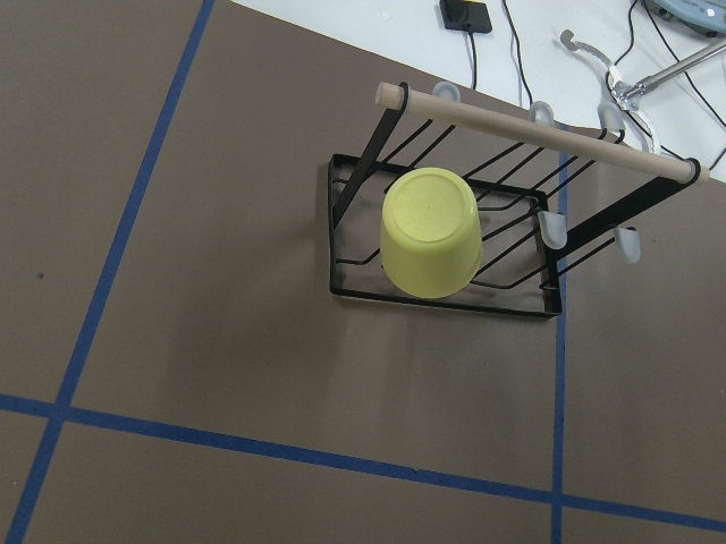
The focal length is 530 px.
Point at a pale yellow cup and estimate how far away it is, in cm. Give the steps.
Pixel: (429, 226)
Endpoints: (381, 232), (480, 232)
Span in pixels = 480 − 381 = 99 px
Actual span ≈ 6.2 cm
Distance from the camera = focal length × actual span / span in pixels = 530 × 6.2 / 99 = 33.2 cm
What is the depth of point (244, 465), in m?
0.391
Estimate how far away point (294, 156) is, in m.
0.483
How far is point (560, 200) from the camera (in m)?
0.565
